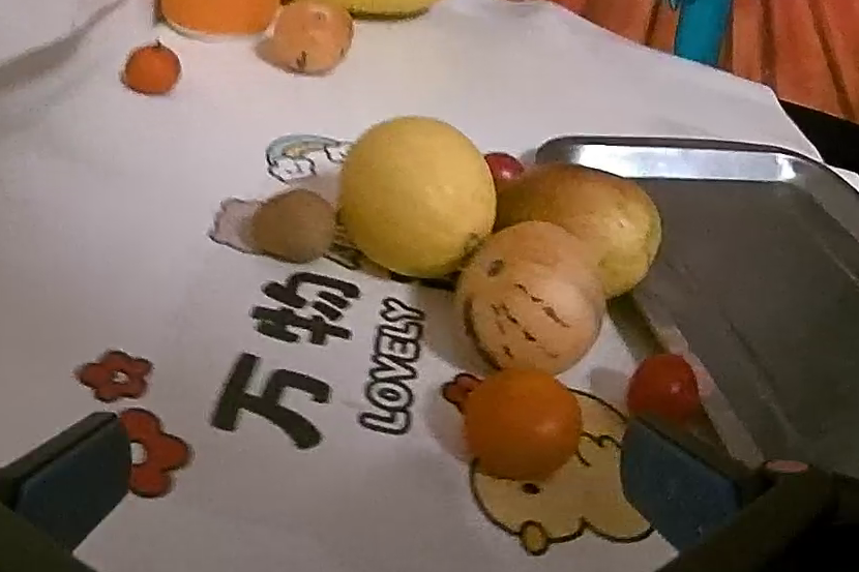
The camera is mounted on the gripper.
In the photo, the small brown kiwi appears, relative to the tiny tangerine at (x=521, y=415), more to the left.
Looking at the image, the small brown kiwi is positioned relative to the tiny tangerine in this vertical direction: up.
